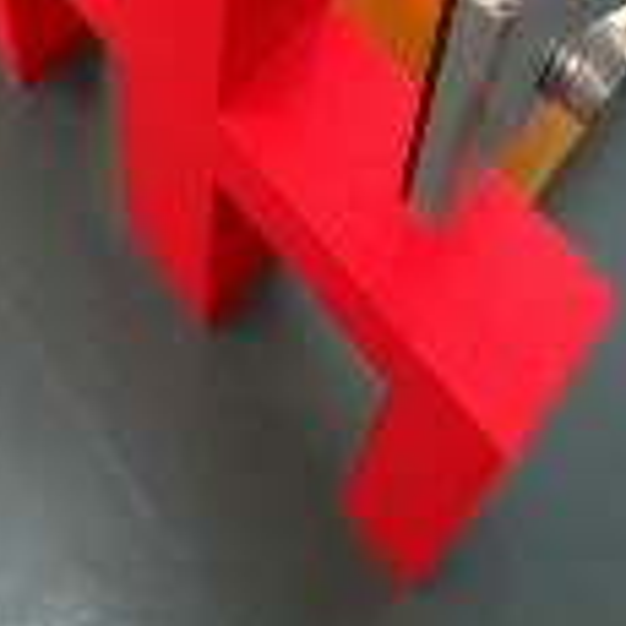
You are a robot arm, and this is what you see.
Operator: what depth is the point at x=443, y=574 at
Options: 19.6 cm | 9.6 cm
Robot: 19.6 cm
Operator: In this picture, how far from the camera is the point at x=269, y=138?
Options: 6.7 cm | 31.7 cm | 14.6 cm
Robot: 14.6 cm
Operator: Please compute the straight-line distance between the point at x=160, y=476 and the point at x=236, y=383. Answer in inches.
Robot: 1.0 in
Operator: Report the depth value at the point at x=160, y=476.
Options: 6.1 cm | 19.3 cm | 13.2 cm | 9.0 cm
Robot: 19.3 cm
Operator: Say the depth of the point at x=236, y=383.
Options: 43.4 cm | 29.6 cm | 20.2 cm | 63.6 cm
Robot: 20.2 cm
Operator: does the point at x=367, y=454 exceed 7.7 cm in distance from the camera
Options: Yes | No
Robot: Yes
